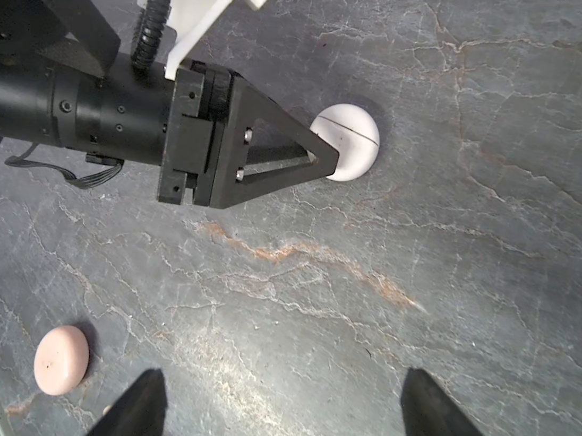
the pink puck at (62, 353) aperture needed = 4.5 cm
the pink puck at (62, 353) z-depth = 28.8 cm
